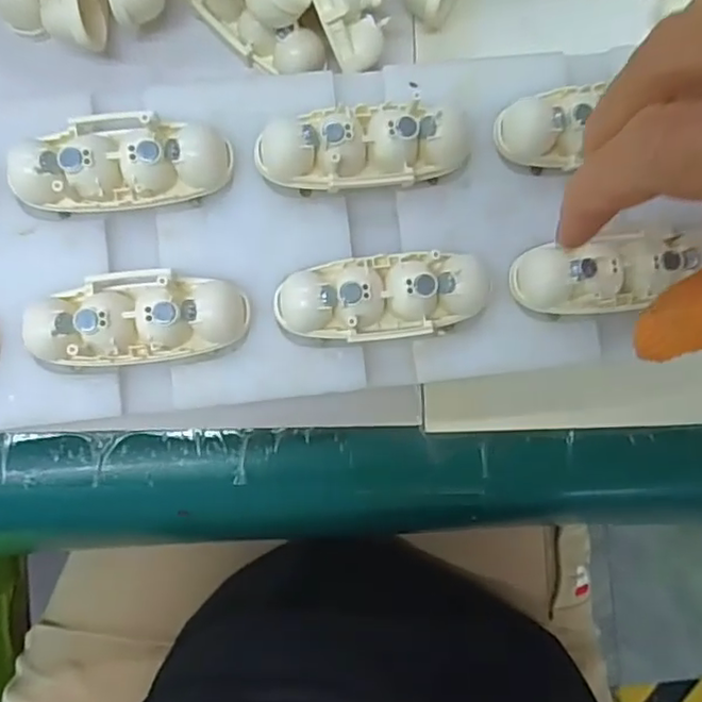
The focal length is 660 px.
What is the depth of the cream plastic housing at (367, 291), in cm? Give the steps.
Edge pixels: (273, 308), (489, 285)
Real size ≈ 6.4 cm
Size in pixels = sqrt((489 - 273)^2 + (308 - 285)^2) = 217 px
Distance from the camera = focal length * real size / size in pixels = 660 * 6.4 / 217 = 19.5 cm
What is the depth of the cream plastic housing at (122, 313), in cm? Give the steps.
Edge pixels: (21, 329), (250, 306)
Real size ≈ 6.6 cm
Size in pixels = sqrt((250 - 21)^2 + (329 - 306)^2) = 230 px
Distance from the camera = focal length * real size / size in pixels = 660 * 6.6 / 230 = 18.9 cm
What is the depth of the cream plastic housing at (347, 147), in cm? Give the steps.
Edge pixels: (257, 169), (467, 128)
Real size ≈ 6.3 cm
Size in pixels = sqrt((467 - 257)^2 + (169 - 128)^2) = 214 px
Distance from the camera = focal length * real size / size in pixels = 660 * 6.3 / 214 = 19.4 cm
